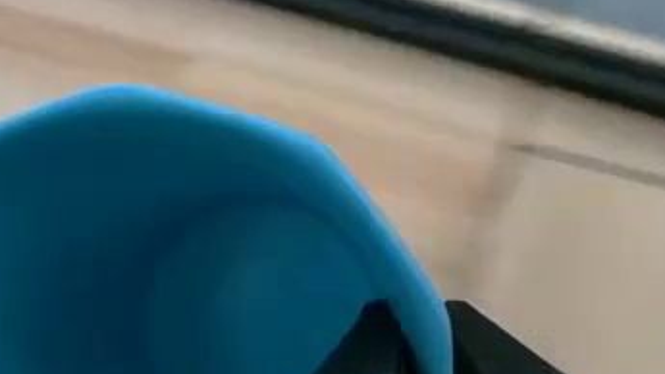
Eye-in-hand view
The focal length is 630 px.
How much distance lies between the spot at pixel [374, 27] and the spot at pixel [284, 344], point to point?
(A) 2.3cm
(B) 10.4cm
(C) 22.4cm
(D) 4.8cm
C
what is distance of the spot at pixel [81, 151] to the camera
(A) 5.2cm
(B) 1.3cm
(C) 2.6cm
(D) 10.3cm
D
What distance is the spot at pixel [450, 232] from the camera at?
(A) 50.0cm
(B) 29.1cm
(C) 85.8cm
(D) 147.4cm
B
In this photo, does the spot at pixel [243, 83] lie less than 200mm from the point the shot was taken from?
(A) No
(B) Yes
A
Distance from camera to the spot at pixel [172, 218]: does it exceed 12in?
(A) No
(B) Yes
A
